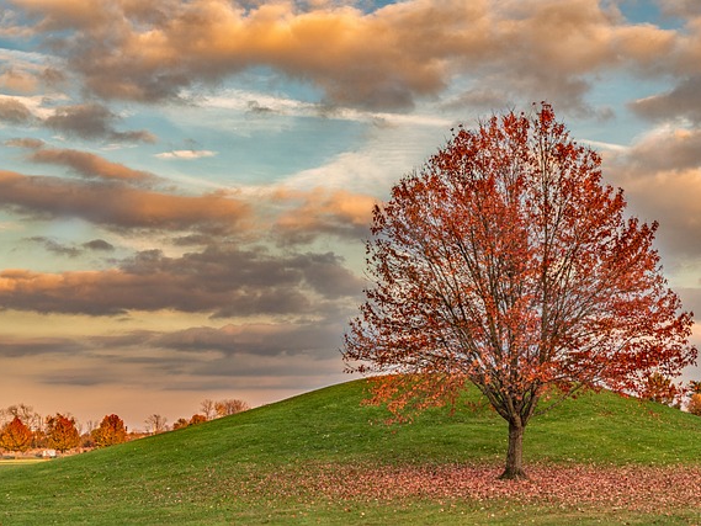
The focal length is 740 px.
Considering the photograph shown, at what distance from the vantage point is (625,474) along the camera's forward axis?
4345 centimetres

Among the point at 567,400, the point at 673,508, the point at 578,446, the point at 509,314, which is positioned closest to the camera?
the point at 673,508

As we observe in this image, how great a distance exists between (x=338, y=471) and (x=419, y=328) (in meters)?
11.1

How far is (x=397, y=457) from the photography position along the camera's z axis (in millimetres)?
48705

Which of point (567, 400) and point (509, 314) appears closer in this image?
point (509, 314)

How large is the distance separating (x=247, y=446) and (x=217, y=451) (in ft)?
7.28

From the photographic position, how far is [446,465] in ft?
152

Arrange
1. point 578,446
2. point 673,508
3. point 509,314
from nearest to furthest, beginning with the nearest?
point 673,508 → point 509,314 → point 578,446

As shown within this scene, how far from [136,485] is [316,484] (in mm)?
12845

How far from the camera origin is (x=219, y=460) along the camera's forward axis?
52.2m

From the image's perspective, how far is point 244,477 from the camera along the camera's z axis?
4563 centimetres

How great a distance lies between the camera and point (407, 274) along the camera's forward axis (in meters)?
41.3

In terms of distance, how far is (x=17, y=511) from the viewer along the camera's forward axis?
40245 mm

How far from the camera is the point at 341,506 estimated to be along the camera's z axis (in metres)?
35.2

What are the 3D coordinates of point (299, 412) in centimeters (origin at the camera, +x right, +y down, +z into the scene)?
(-451, 1332, 6588)

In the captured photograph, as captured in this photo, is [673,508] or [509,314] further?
[509,314]

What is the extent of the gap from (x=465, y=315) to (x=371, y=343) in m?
5.50

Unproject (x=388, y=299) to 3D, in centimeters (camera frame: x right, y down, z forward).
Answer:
(215, 209, 4166)

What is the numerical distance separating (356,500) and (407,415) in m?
24.5

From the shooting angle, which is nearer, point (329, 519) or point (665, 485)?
point (329, 519)

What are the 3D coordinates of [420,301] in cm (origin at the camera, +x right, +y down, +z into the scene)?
(386, 210, 4062)

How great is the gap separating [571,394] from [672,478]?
7321 millimetres

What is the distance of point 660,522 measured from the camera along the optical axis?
2859cm
